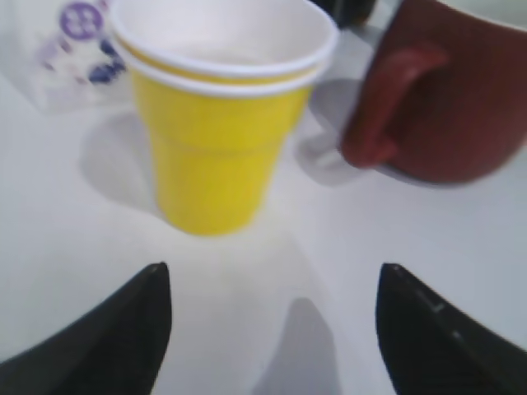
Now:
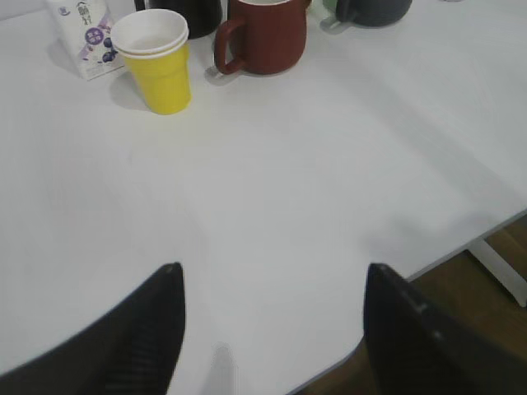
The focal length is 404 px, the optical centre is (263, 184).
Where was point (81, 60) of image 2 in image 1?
[40, 67]
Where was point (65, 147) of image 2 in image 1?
out of view
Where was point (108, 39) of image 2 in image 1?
[111, 36]
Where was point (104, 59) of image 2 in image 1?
[93, 76]
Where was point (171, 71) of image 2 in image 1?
[260, 142]
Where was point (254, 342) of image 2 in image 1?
out of view
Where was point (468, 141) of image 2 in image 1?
out of view
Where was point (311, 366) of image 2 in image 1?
out of view
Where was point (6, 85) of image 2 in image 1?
out of view
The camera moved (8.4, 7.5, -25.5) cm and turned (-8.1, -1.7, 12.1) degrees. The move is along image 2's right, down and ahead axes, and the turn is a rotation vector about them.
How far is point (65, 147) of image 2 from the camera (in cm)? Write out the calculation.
Match in image 1: out of view, so can't triangulate
Depth ≈ 39.8 cm
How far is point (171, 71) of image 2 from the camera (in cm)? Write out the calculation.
Match in image 1: (260, 142)
Lens distortion: small
Corrected for the turn = (260, 142) rotated by (8.1, 1.7, -12.1) degrees = (257, 84)
Parallax in x = 257 - 171 = 86 px
Pixels from centre = 257 - 263 = -6 px
Depth = (focal length × move right - pixels from centre × move ahead) / parallax = (404 × 8.4 - (-6) × (-25.5)) / 86 = (3393.6 - 153) / 86 = 3240.6 / 86 = 37.7 cm
